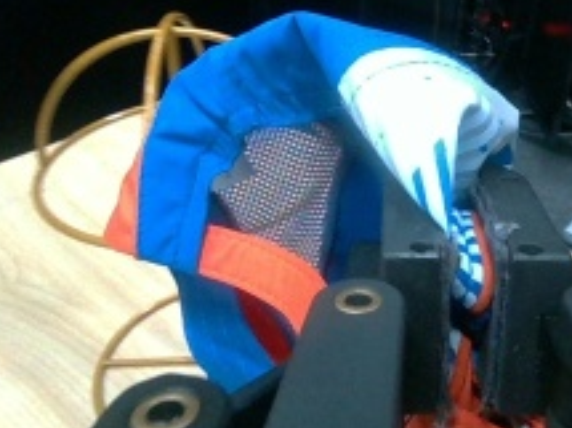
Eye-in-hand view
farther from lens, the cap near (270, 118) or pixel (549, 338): the cap near (270, 118)
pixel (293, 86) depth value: 13.6 cm
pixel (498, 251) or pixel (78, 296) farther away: pixel (78, 296)
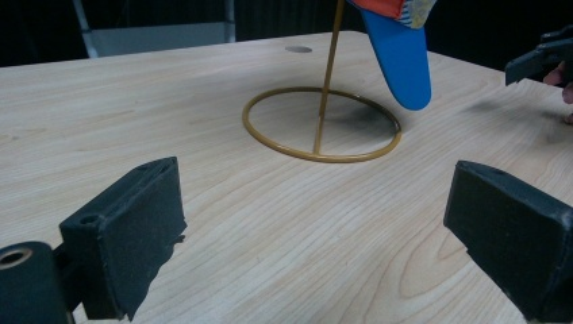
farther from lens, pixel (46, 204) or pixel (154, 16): pixel (154, 16)
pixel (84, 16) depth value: 132.1 cm
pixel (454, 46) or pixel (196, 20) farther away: pixel (196, 20)
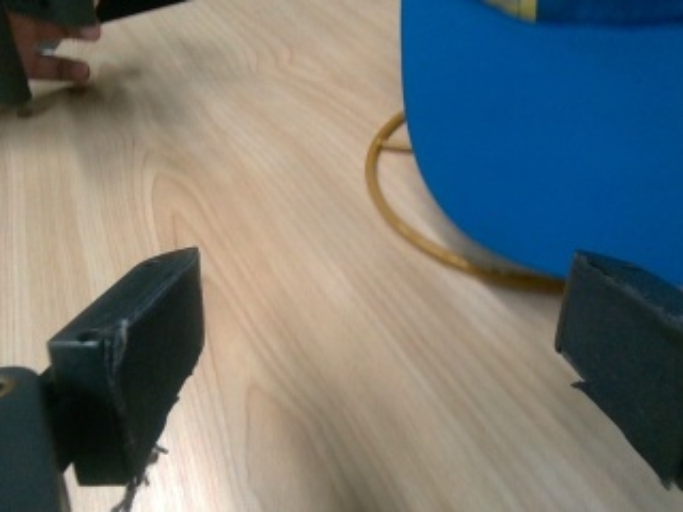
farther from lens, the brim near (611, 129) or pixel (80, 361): the brim near (611, 129)
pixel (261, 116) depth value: 29.1 cm
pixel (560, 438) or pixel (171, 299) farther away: pixel (560, 438)
